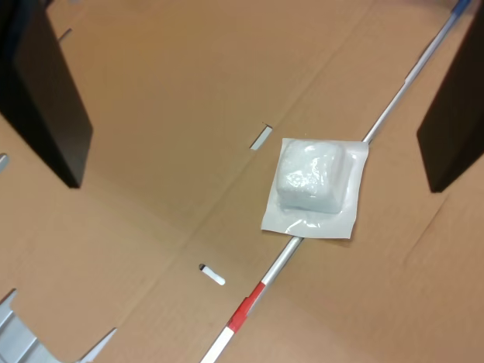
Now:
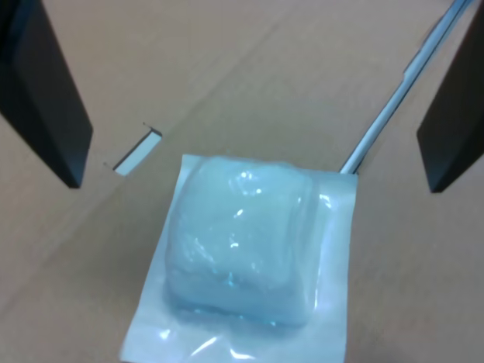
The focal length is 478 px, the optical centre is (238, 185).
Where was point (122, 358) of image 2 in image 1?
[262, 228]
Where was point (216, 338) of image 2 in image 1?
[300, 220]
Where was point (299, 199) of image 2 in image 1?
[333, 158]
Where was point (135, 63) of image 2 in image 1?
[256, 88]
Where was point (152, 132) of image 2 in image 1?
[267, 126]
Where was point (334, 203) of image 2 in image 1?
[357, 156]
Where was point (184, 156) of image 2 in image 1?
[283, 138]
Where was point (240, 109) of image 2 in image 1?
[312, 110]
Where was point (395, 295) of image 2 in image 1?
[384, 198]
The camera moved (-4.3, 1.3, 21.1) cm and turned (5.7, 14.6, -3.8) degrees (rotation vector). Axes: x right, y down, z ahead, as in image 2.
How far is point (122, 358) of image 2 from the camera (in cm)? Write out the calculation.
Same point in image 1: (262, 228)
Lens distortion: small
Corrected for the turn = (262, 228) rotated by (-5.7, -14.6, 3.8) degrees = (134, 276)
Disparity in y = 276 - 358 = -82 px
Pixels from centre = 276 - 185 = 91 px
Depth = (focal length * move down - pixels from centre * move ahead) / disparity = (478 * 1.3 - 91 * 21.1) / (-82) = (621.4 - 1920.1) / (-82) = -1298.7 / (-82) = 15.8 cm
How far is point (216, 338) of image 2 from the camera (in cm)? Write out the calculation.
Same point in image 1: (300, 220)
Lens distortion: small
Corrected for the turn = (300, 220) rotated by (-5.7, -14.6, 3.8) degrees = (173, 269)
Disparity in y = 269 - 338 = -69 px
Pixels from centre = 269 - 185 = 84 px
Depth = (focal length * move down - pixels from centre * move ahead) / disparity = (478 * 1.3 - 84 * 21.1) / (-69) = (621.4 - 1772.4) / (-69) = -1151 / (-69) = 16.7 cm
